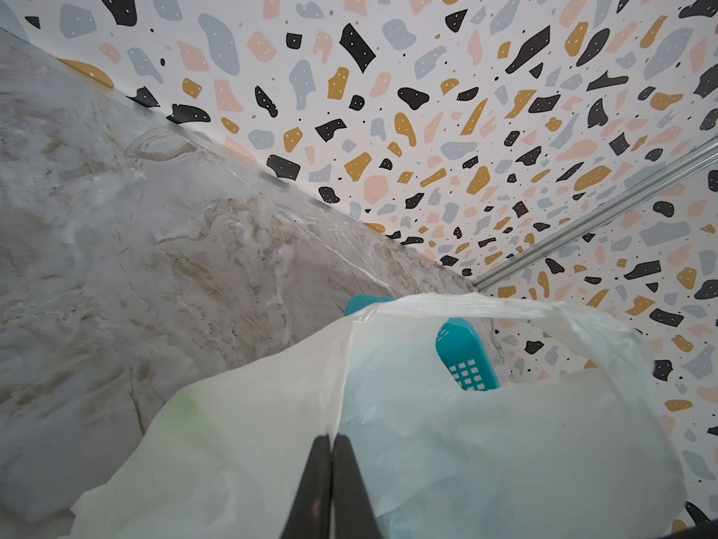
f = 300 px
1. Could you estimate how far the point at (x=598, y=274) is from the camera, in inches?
It's roughly 29.5in from the lens.
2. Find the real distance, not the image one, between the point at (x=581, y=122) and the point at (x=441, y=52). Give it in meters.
Looks like 0.303m.
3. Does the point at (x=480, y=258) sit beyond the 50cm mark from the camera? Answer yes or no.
yes
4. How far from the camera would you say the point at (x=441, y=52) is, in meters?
Around 0.428m.
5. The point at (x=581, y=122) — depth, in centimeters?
56.2cm, roughly.
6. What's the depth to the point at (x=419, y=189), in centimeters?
About 61.3cm.
